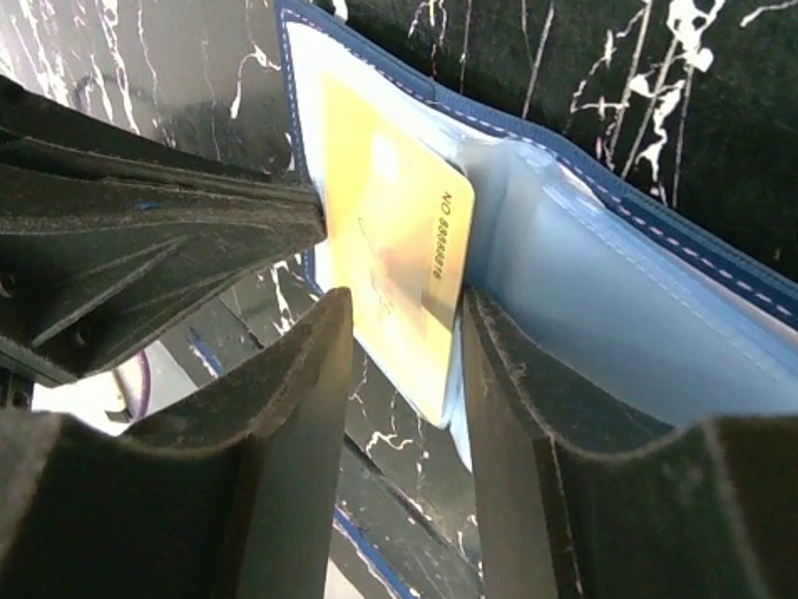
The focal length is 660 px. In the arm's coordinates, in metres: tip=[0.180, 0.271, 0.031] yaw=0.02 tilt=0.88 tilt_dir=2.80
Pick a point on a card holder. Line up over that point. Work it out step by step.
Card holder: pixel (670, 318)
Where the gripper would land: (427, 290)
Offset right in the picture ≈ 0.055 m
Offset up in the picture ≈ 0.028 m (measured parallel to the ground, though from here the point appears below the landing spot)
Picture right, in the arm's axes = (cos(yaw), sin(yaw)) = (cos(0.02), sin(0.02)) = (1.000, 0.020)
Picture up, in the arm's axes = (-sin(yaw), cos(yaw)) = (-0.020, 1.000)
Move = offset right × picture right + offset up × picture up = 0.055 × (1.000, 0.020) + 0.028 × (-0.020, 1.000) = (0.054, 0.029) m
New position = tip + move = (0.180, 0.271) + (0.054, 0.029) = (0.234, 0.300) m
Length of the move = √(0.054² + 0.029²) = 0.061 m
Lined up to begin with (within 0.02 m)? 0.061 ≥ 0.02, so no
